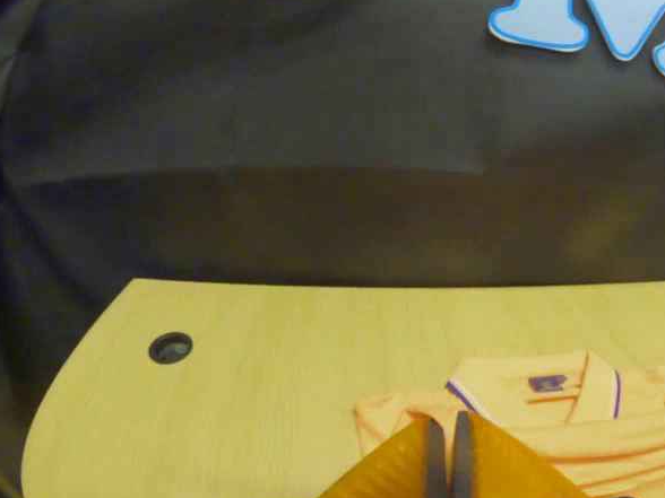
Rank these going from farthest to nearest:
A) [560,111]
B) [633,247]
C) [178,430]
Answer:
[633,247]
[560,111]
[178,430]

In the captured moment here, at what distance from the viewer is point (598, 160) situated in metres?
0.356

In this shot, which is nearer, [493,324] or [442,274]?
[493,324]

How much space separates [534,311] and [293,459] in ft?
1.141

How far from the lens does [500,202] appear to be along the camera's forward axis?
40.7 centimetres

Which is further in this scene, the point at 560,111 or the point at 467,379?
the point at 560,111

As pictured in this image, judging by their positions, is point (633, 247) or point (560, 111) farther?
point (633, 247)

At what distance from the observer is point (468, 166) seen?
1.288 ft

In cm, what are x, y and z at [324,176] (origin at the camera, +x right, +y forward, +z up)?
(-1.3, 42.5, 9.6)

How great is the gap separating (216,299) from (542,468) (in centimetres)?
45.2

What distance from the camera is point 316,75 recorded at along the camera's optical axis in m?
0.371

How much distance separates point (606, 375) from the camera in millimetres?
262

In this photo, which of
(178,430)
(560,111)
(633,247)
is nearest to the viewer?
(178,430)

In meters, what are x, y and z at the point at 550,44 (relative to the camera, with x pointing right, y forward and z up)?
(0.226, 0.301, 0.279)

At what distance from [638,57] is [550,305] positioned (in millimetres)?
411

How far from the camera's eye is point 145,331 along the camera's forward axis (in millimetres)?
417

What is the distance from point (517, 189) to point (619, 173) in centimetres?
15.4

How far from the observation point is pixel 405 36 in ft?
1.100

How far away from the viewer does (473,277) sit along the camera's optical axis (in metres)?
0.465

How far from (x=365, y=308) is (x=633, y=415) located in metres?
0.333

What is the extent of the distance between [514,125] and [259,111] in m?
0.299

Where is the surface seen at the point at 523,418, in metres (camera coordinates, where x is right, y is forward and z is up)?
(0.153, 0.248, -0.170)

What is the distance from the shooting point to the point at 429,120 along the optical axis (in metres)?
0.375
